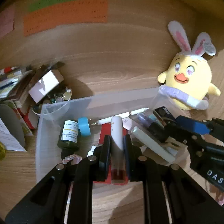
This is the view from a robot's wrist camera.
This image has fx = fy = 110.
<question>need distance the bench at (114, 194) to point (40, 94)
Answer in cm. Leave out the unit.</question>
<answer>23.7</answer>
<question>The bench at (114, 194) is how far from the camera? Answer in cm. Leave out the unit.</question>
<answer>13.6</answer>
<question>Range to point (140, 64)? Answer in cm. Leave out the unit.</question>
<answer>28.9</answer>
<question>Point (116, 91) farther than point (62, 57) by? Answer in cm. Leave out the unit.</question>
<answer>11.7</answer>
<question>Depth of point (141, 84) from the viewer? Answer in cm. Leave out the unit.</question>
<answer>34.3</answer>
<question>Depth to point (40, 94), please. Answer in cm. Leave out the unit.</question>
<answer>18.4</answer>
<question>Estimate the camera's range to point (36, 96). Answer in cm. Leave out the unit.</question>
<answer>18.2</answer>
